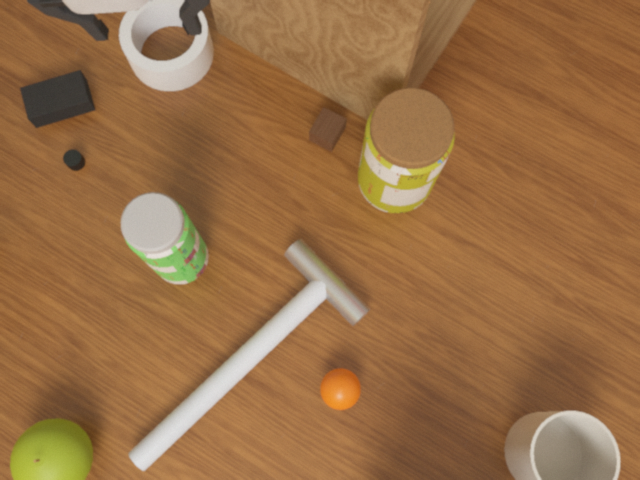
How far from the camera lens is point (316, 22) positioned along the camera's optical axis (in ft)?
2.288

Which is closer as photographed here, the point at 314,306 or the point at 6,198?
the point at 314,306

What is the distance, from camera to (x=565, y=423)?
739 millimetres

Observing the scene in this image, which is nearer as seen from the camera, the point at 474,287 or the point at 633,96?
the point at 474,287

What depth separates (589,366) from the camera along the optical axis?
2.490 feet

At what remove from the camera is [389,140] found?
25.96 inches

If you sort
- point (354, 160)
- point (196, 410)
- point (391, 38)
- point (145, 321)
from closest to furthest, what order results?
point (391, 38), point (196, 410), point (145, 321), point (354, 160)

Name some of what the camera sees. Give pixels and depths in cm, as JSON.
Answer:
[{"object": "cap", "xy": [74, 160], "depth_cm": 79.8}]

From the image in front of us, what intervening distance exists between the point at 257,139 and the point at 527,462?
1.511ft

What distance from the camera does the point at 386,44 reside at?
2.158 ft

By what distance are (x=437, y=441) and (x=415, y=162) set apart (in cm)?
30.3

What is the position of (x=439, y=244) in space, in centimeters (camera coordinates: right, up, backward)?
(13.7, -0.5, -79.3)

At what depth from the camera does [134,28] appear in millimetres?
816

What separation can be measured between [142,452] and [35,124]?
40.1 cm

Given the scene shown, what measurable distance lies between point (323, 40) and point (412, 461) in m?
0.454

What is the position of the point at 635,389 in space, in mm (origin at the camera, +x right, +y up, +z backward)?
(344, -163, -753)

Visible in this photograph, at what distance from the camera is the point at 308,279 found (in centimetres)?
76.5

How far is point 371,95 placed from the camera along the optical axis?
2.521 ft
